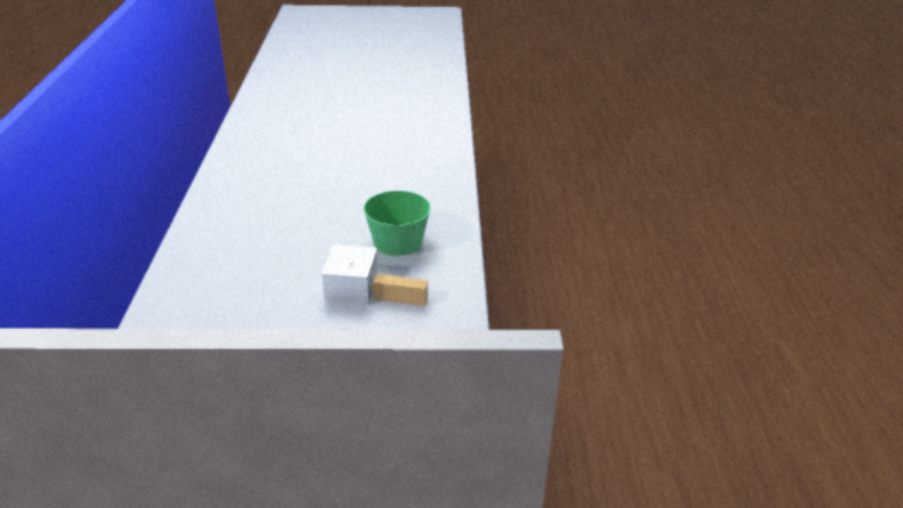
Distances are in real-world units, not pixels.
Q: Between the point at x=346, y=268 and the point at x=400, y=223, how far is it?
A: 20.1 cm
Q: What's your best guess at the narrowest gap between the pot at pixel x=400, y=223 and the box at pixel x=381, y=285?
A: 8.4 cm
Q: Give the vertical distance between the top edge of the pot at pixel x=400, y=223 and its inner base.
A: 6.1 cm
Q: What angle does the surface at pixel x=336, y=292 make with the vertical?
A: 0°
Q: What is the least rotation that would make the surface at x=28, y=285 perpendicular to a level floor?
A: 0°
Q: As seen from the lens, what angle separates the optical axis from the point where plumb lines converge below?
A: 55°
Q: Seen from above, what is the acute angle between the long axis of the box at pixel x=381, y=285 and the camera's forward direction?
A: 80°
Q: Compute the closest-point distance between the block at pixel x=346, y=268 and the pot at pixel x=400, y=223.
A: 4.5 cm
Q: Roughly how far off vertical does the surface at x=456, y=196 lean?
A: 90°
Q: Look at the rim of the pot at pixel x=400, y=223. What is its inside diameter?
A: 10.3 cm
